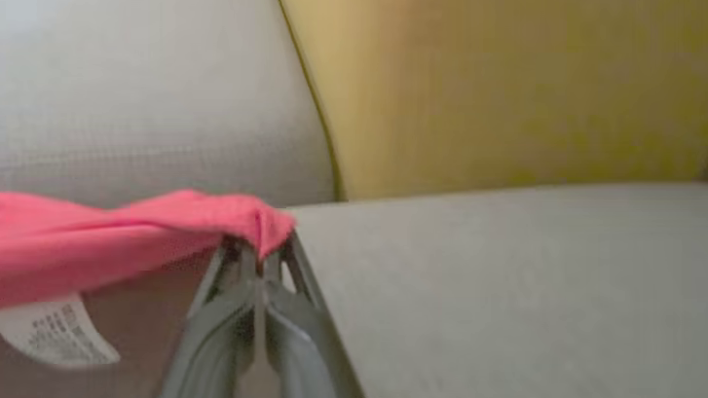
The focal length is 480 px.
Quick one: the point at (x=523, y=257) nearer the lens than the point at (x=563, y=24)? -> Yes.
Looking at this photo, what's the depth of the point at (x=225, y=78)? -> Approximately 0.496 m.
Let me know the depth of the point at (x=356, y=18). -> Approximately 0.384 m.
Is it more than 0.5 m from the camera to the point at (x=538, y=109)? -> No.
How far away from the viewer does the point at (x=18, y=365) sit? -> Approximately 0.169 m.
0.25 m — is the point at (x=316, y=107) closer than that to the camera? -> No.
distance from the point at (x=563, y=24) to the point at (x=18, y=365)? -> Approximately 0.373 m.
